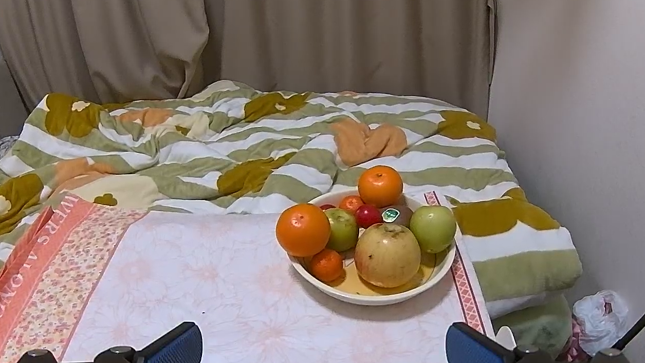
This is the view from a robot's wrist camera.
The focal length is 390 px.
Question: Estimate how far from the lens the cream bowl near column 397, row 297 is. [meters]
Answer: The cream bowl near column 397, row 297 sits about 0.378 m away.

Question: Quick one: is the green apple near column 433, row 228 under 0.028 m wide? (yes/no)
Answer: no

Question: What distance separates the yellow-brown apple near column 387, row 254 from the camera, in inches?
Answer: 15.4 in, roughly.

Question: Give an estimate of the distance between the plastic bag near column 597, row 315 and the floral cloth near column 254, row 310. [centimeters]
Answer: My estimate is 73.3 cm.

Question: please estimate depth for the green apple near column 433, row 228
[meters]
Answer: That's 0.414 m.

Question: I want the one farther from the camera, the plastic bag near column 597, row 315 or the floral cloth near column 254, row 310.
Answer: The plastic bag sits farther back.

